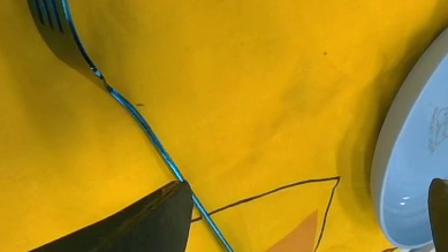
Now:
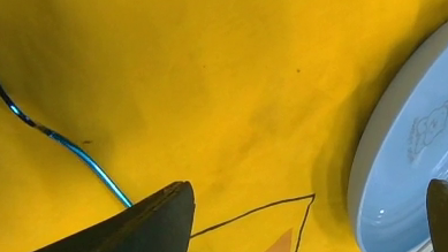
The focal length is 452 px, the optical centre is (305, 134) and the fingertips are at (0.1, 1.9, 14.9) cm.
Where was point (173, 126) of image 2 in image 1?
[213, 96]
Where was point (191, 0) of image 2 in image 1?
out of view
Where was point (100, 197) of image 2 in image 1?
[148, 157]
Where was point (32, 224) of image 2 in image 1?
[91, 177]
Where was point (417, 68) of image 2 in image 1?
[433, 56]
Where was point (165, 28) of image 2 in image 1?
[209, 4]
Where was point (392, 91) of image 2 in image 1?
[411, 79]
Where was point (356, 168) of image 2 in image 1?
[377, 154]
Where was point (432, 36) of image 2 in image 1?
out of view
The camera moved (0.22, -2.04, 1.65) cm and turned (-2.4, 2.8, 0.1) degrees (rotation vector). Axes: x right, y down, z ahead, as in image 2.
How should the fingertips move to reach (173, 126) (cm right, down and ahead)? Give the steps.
In image 1: (213, 96)
Lens distortion: small
With the camera's turn undone = (213, 96) rotated by (2.4, -2.8, -0.1) degrees = (189, 76)
Parallax in y = 76 − 126 = -50 px
Pixels from centre = 76 − 134 = -58 px
Depth = (focal length × move down − pixels from centre × move ahead) ÷ parallax = (452 × (-2.04) − (-58) × 1.65) ÷ (-50) = (-922.08 − (-95.7)) ÷ (-50) = -826.38 ÷ (-50) = 16.5 cm
Right of the camera = (x − centre x) × depth ÷ focal length = (173 − 305) × 16.5 ÷ 452 = -4.8 cm
Down from the camera = (y − centre y) × depth ÷ focal length = (126 − 134) × 16.5 ÷ 452 = -0.3 cm
Offset = (right, down, depth) − fingertips = (-4.8, -0.3, 16.5) − (0.1, 1.9, 14.9) = (-4.9, -2.2, 1.6) cm
Would closing now pinch that exact spot? no
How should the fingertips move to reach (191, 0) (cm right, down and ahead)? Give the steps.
In image 1: out of view, so can't triangulate
Estimated depth ≈ 14.9 cm
Right of the camera = (x − centre x) × depth ÷ focal length = (191 − 305) × 14.9 ÷ 452 = -3.8 cm
Down from the camera = (y − centre y) × depth ÷ focal length = (0 − 134) × 14.9 ÷ 452 = -4.4 cm
Offset = (right, down, depth) − fingertips = (-3.8, -4.4, 14.9) − (0.1, 1.9, 14.9) = (-3.9, -6.3, 0.0) cm
Would closing now pinch that exact spot? no
